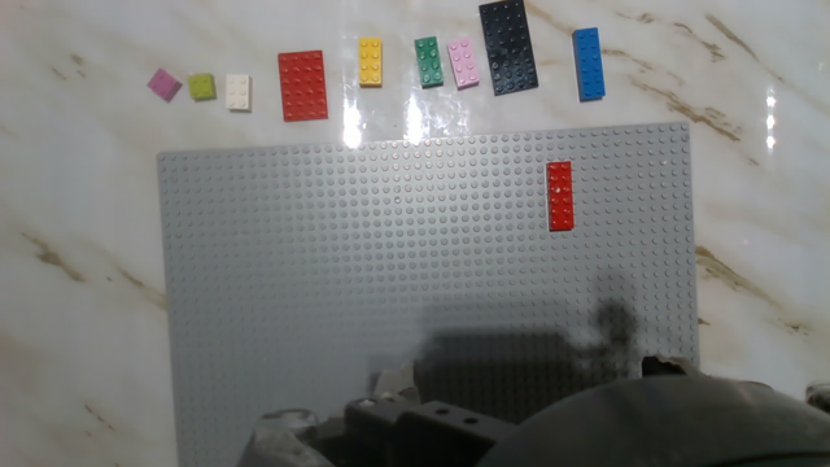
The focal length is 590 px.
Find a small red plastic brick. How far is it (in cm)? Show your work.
Location: (560, 195)
Opposite edges: (559, 162), (561, 230)
Apparent size = √((561 − 559)² + (230 − 162)²) = 68 px
Actual size ≈ 4.8 cm
Distance = focal length × actual size ÷ apparent size = 590 × 4.8 ÷ 68 = 41.6 cm
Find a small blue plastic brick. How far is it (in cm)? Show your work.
Location: (588, 65)
Opposite edges: (584, 28), (592, 100)
Apparent size = √((592 − 584)² + (100 − 28)²) = 72 px
Actual size ≈ 4.9 cm
Distance = focal length × actual size ÷ apparent size = 590 × 4.9 ÷ 72 = 40.2 cm
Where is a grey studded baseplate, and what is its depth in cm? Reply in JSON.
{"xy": [388, 261], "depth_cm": 42.2}
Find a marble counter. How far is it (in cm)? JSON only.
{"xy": [79, 261], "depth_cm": 41.7}
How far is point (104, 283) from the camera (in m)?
0.419
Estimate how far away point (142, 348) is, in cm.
42.6
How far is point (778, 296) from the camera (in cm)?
43.6
